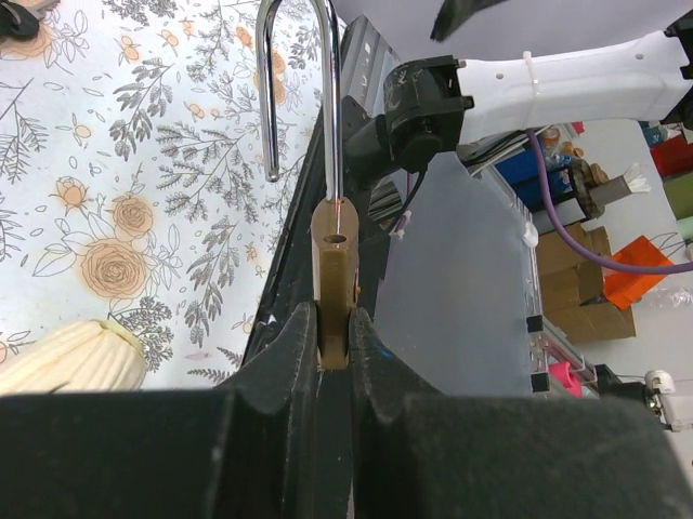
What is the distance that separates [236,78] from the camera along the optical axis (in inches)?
15.95

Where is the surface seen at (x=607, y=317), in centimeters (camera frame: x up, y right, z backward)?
(-23.8, 119.1, -185.4)

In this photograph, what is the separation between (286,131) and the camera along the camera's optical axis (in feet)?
1.42

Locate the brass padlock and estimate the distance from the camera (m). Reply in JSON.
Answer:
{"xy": [334, 254], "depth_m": 0.138}

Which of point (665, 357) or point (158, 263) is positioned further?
point (665, 357)

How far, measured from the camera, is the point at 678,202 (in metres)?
2.20

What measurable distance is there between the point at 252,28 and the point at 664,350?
7.264 ft

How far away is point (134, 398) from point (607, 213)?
277.2 centimetres

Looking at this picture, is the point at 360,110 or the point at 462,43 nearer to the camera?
the point at 360,110

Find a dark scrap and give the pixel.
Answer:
(11, 20)

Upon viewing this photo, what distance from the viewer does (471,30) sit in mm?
624

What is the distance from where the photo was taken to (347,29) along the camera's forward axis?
24.04 inches

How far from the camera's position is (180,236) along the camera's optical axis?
311mm

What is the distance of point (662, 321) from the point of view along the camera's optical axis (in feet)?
6.40

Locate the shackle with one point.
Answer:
(332,119)

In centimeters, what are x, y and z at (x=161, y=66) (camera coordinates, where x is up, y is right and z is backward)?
(16.2, -14.5, -34.6)

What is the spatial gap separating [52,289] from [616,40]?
74.1 centimetres

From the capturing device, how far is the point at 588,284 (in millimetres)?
1905

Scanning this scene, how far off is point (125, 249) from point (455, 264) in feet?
1.50

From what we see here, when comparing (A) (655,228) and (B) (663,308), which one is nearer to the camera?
(B) (663,308)
